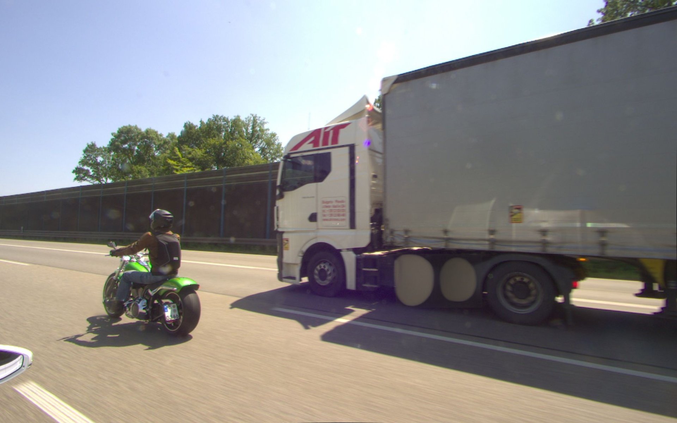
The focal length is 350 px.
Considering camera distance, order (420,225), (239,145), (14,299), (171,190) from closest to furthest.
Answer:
(420,225), (14,299), (171,190), (239,145)

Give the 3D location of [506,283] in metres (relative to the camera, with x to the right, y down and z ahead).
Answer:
(2.77, 1.04, 5.71)

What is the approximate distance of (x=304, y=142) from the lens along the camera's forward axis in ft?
24.6

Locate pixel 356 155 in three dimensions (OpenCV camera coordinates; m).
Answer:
(0.34, -1.16, 6.72)

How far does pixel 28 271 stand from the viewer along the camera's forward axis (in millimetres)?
10520

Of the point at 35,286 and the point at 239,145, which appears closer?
the point at 35,286

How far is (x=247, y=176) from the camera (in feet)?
69.1

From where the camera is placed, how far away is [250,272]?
35.1 ft

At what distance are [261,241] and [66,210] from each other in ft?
91.7

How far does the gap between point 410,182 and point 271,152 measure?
64941 millimetres

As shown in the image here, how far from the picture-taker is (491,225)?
527 cm

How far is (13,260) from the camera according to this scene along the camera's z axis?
13.5m

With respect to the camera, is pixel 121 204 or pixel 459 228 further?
pixel 121 204

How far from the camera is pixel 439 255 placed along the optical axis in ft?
24.2

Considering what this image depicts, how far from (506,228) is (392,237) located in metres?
3.00

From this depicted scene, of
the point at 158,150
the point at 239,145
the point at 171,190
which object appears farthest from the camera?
the point at 158,150

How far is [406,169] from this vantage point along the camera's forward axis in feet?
19.9

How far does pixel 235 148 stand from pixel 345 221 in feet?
180

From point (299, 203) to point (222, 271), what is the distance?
4699 mm

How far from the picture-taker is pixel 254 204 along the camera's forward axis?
20510 mm

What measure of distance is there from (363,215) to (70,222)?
3782cm

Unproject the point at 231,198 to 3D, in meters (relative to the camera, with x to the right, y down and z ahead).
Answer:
(-6.73, -1.17, 21.62)
